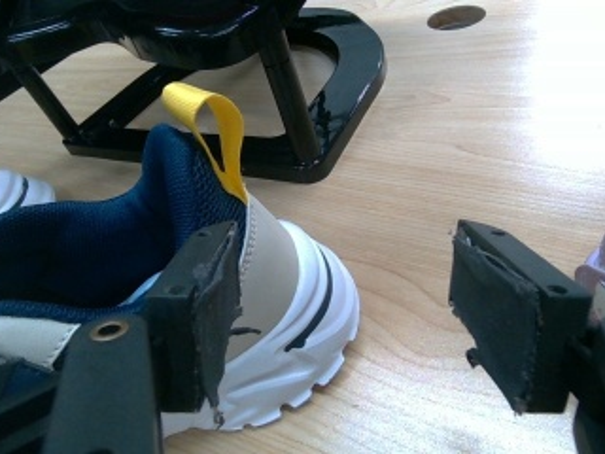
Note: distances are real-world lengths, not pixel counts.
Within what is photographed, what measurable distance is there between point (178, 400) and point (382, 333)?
0.120 meters

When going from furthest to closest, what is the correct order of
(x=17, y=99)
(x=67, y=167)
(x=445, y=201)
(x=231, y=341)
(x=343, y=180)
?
(x=17, y=99)
(x=67, y=167)
(x=343, y=180)
(x=445, y=201)
(x=231, y=341)

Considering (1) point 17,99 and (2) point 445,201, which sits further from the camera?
(1) point 17,99

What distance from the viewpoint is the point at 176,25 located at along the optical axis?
8.00 inches

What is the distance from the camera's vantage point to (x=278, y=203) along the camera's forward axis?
0.833 feet

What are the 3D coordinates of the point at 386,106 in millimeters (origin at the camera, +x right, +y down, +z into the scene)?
(61, -86, 294)

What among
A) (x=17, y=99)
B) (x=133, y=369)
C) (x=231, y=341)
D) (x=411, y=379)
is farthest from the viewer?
(x=17, y=99)

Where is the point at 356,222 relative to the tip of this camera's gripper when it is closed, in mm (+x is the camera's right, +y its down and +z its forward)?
(19, -9, 113)

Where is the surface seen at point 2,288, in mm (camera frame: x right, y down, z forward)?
(-104, 21, 144)

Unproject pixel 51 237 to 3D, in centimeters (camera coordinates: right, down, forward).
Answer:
(-9.0, 0.4, 14.9)

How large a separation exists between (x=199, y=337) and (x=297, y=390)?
3.95 inches

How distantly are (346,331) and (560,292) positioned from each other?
0.105 metres

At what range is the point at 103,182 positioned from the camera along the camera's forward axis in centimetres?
33.0

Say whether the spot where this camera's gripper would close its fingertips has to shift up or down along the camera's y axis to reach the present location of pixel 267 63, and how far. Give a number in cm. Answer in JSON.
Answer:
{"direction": "up", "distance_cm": 9.0}

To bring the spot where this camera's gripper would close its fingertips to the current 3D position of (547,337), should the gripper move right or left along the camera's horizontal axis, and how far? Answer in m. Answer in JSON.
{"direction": "right", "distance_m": 0.030}

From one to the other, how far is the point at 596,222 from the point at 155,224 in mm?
193

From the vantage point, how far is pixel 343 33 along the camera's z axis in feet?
1.215

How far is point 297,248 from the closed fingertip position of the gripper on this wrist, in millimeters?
50

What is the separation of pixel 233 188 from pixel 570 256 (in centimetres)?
14.8

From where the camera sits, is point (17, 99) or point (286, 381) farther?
point (17, 99)

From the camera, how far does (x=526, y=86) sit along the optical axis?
0.875 feet

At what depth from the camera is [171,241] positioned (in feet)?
0.546

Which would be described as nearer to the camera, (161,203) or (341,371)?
(161,203)

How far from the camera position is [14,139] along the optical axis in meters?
0.445

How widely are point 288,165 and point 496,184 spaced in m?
0.121

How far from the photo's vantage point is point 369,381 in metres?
0.164

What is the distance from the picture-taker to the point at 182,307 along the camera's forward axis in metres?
0.067
